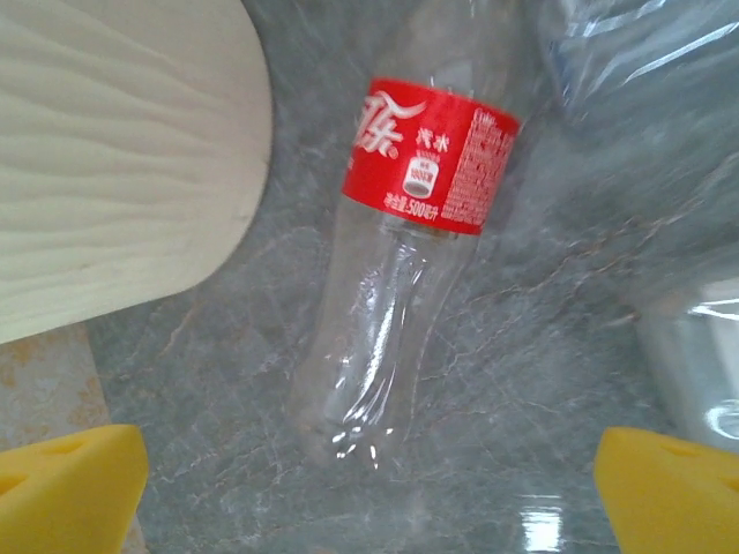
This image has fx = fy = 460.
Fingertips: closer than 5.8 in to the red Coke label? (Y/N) Y
